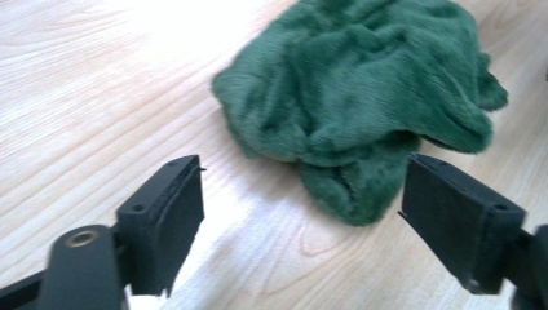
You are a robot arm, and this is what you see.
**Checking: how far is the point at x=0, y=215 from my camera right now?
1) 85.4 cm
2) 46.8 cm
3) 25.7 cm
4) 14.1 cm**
4

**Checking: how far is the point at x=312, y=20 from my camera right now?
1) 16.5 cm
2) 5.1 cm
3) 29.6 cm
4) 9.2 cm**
1

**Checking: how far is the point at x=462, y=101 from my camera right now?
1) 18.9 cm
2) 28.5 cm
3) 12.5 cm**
3

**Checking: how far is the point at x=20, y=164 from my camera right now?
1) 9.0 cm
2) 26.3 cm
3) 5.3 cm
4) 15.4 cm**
4

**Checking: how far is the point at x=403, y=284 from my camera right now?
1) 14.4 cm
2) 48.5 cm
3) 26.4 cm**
1

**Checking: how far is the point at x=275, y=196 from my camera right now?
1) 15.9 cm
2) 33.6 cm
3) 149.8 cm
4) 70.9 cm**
1

